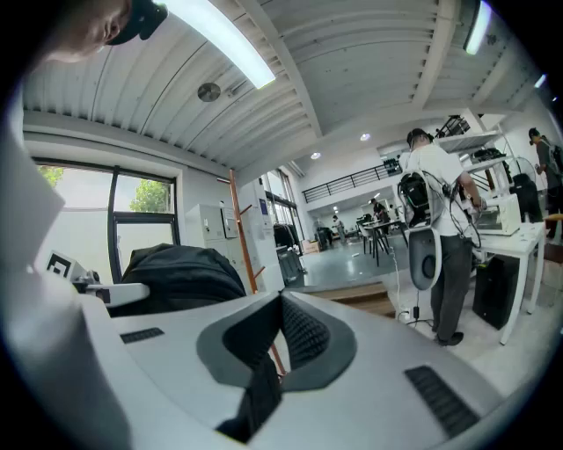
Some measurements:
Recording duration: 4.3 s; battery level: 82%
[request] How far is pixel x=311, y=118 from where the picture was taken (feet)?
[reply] 5.0 feet.
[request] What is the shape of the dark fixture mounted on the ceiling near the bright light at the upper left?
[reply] The dark ceiling fixture is round.
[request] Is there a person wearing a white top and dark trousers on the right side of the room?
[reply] Yes, there is.
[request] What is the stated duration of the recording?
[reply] The stated duration of the recording is 4.3 s.
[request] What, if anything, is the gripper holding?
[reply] The gripper does not appear to be holding anything.
